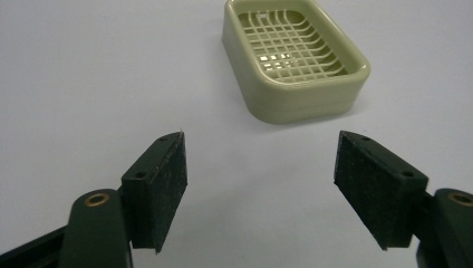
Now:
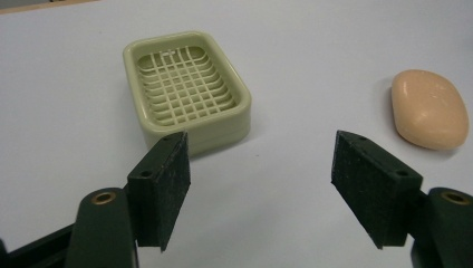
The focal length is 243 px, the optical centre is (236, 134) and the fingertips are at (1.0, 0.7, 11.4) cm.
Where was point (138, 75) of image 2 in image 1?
[243, 30]
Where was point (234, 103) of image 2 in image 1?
[345, 71]
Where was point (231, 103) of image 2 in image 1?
[340, 71]
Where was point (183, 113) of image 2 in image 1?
[289, 74]
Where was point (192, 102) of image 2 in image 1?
[297, 65]
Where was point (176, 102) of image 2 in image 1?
[281, 62]
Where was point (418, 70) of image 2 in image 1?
out of view
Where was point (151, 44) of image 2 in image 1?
[250, 1]
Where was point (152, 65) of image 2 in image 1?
[248, 24]
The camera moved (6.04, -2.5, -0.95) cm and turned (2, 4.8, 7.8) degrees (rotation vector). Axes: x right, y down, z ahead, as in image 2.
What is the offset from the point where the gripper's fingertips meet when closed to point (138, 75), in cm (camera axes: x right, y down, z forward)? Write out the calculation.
Match in image 1: (243, 30)
Lens distortion: small
Without the rotation = (243, 30) rotated by (-2, -4.8, -7.8) degrees = (209, 41)
Disparity in x = 209 − 138 = 71 px
Pixels from centre = 209 − 236 = -27 px
Depth = (focal length × move right − pixels from centre × move ahead) ÷ disparity = (243 × 6.04 − (-27) × (-0.95)) ÷ 71 = (1467.72 − 25.65) ÷ 71 = 1442.07 ÷ 71 = 20.3 cm
Right of the camera = (x − centre x) × depth ÷ focal length = (138 − 236) × 20.3 ÷ 243 = -8.2 cm
Down from the camera = (y − centre y) × depth ÷ focal length = (75 − 134) × 20.3 ÷ 243 = -4.9 cm
From the fingertips = (right, down, depth) − fingertips = (-8.2, -4.9, 20.3) − (1.0, 0.7, 11.4) = (-9.2, -5.6, 8.9) cm
Is that point where the fingertips would close? no
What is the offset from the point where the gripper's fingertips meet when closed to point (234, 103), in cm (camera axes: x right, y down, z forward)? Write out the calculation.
Match in image 1: (345, 71)
Lens distortion: small
Without the rotation = (345, 71) rotated by (-2, -4.8, -7.8) degrees = (312, 70)
Disparity in x = 312 − 234 = 78 px
Pixels from centre = 312 − 236 = 76 px
Depth = (focal length × move right − pixels from centre × move ahead) ÷ disparity = (243 × 6.04 − 76 × (-0.95)) ÷ 78 = (1467.72 − (-72.2)) ÷ 78 = 1539.92 ÷ 78 = 19.7 cm
Right of the camera = (x − centre x) × depth ÷ focal length = (234 − 236) × 19.7 ÷ 243 = -0.2 cm
Down from the camera = (y − centre y) × depth ÷ focal length = (103 − 134) × 19.7 ÷ 243 = -2.5 cm
From the fingertips = (right, down, depth) − fingertips = (-0.2, -2.5, 19.7) − (1.0, 0.7, 11.4) = (-1.2, -3.2, 8.3) cm
Is that point where the fingertips would close? no
